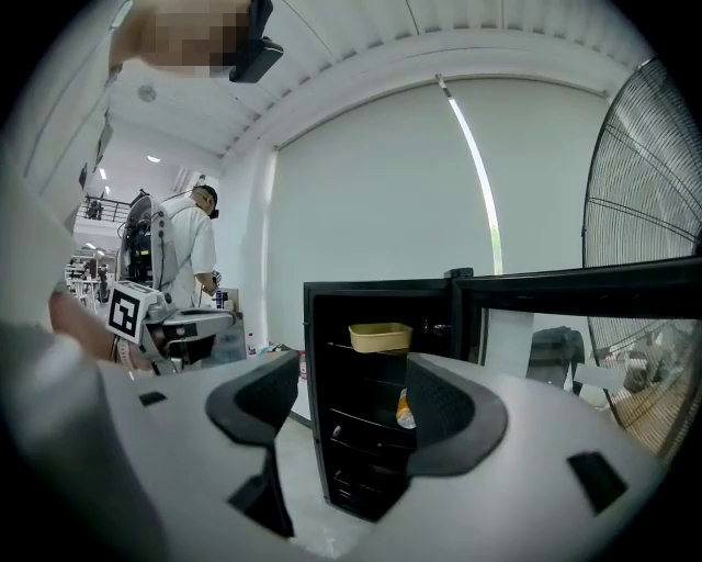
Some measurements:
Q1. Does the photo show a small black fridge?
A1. Yes

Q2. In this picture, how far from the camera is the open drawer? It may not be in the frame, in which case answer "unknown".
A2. unknown

